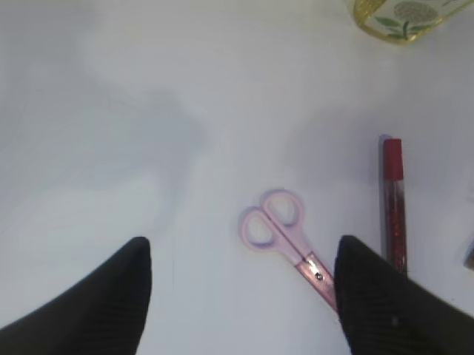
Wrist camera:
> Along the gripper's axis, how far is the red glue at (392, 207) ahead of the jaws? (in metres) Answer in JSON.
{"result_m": 0.150}
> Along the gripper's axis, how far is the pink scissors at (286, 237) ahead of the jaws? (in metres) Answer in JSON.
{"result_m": 0.139}
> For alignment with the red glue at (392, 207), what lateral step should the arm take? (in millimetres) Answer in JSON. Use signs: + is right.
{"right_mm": 116}
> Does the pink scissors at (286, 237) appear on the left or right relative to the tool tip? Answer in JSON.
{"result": "right"}
